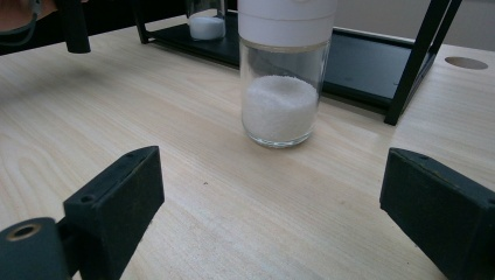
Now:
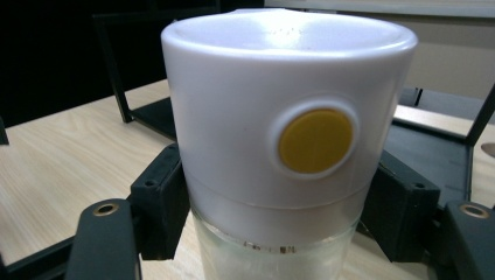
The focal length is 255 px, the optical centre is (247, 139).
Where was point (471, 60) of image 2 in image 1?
[472, 16]
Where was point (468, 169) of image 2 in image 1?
[426, 65]
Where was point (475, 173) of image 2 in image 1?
[433, 72]
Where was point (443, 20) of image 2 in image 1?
out of view
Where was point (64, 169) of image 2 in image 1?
[99, 69]
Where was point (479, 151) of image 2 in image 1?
[441, 60]
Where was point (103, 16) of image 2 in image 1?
out of view
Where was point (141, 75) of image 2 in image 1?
[150, 17]
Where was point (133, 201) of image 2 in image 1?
on the gripper
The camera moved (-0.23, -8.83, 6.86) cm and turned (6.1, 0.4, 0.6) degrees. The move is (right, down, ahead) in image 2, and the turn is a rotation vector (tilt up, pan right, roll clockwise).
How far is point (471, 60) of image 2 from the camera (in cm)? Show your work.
In image 1: (472, 16)
Lens distortion: small
Corrected for the turn = (472, 16) rotated by (-6.1, -0.4, -0.6) degrees = (458, 46)
Disparity in y = 46 - 60 = -14 px
Pixels from centre = 46 - 139 = -93 px
Depth = (focal length · move down - pixels from centre · move ahead) / disparity = (255 · (-8.83) - (-93) · 6.86) / (-14) = (-2251.65 - (-637.98)) / (-14) = -1613.67 / (-14) = 115.3 cm
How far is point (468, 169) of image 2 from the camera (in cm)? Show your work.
In image 1: (426, 65)
Lens distortion: small
Corrected for the turn = (426, 65) rotated by (-6.1, -0.4, -0.6) degrees = (418, 92)
Disparity in y = 92 - 169 = -77 px
Pixels from centre = 92 - 139 = -47 px
Depth = (focal length · move down - pixels from centre · move ahead) / disparity = (255 · (-8.83) - (-47) · 6.86) / (-77) = (-2251.65 - (-322.42)) / (-77) = -1929.23 / (-77) = 25.1 cm
